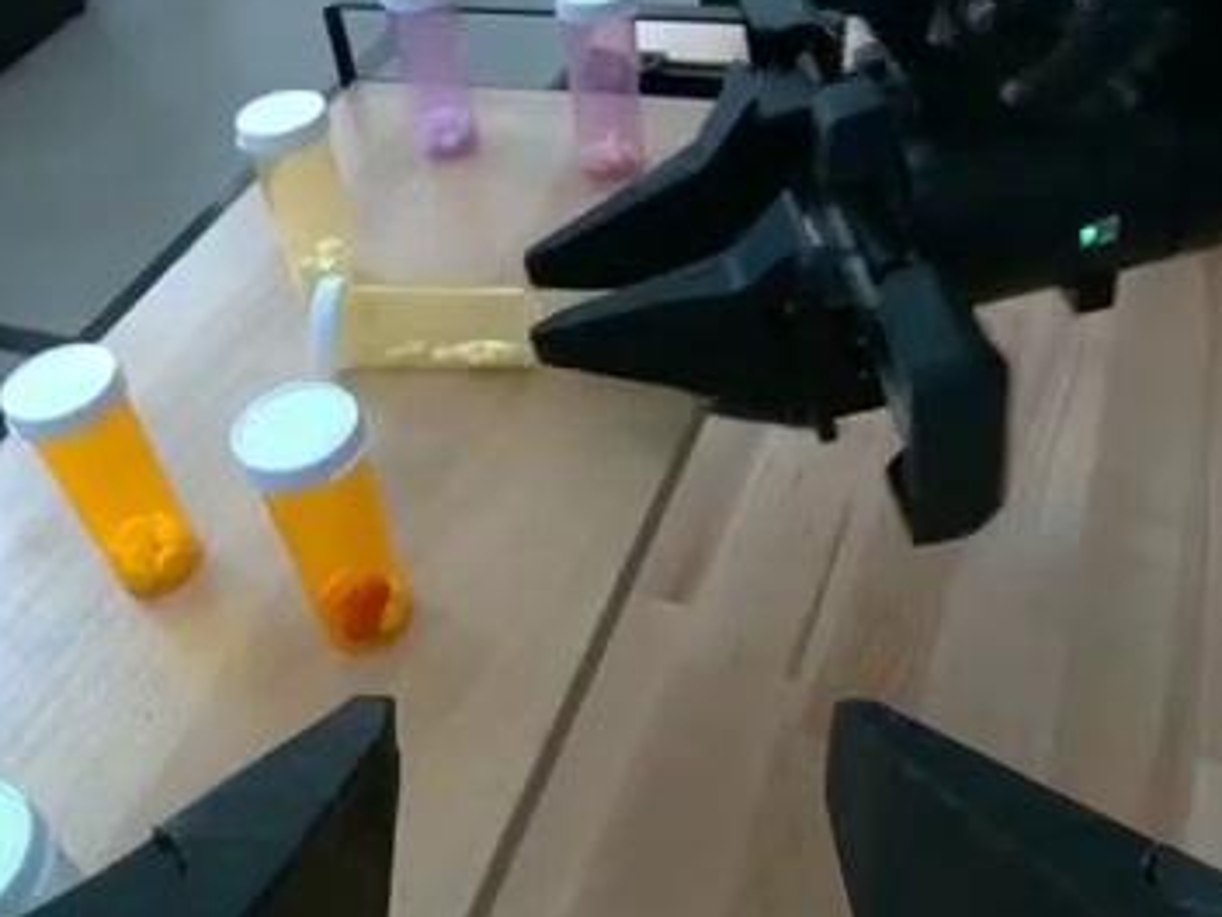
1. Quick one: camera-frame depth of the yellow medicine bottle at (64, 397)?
24.2 centimeters
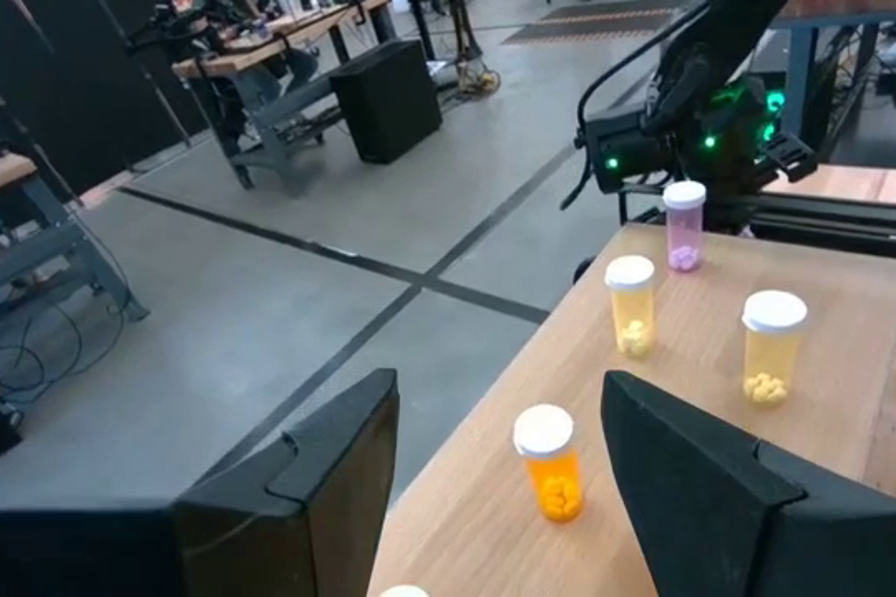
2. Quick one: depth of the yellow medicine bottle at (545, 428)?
23.8 centimeters
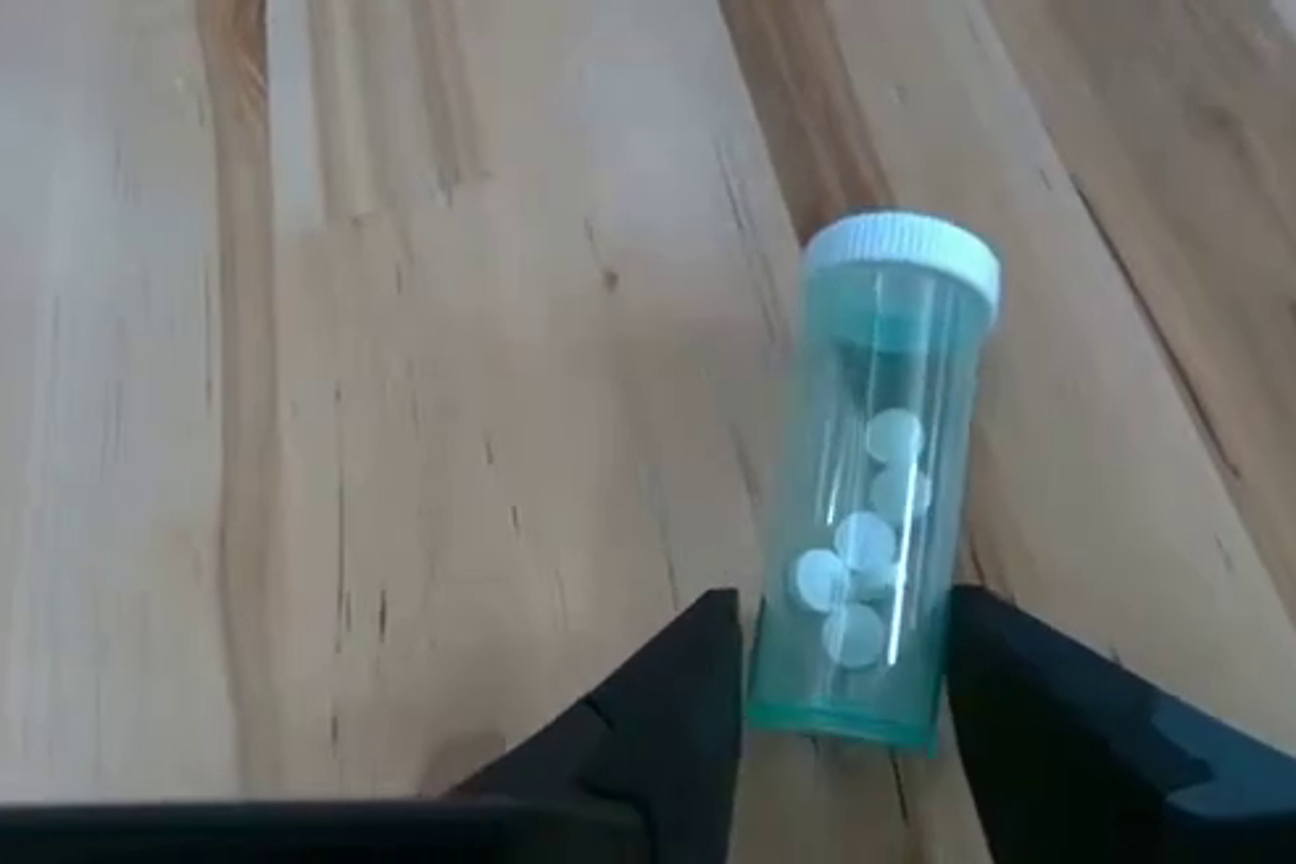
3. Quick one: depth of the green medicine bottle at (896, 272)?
10.0 centimeters
